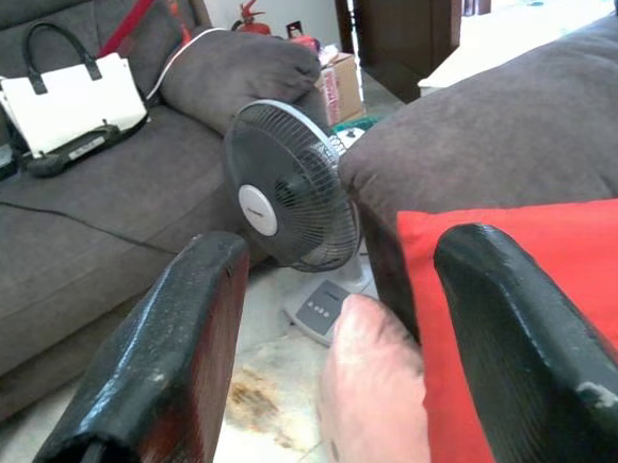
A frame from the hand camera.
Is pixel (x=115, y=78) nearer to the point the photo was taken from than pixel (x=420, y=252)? No
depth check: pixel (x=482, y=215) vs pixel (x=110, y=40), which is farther Pixel (x=110, y=40)
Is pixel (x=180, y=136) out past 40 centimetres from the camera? Yes
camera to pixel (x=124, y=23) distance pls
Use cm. 108.1 centimetres
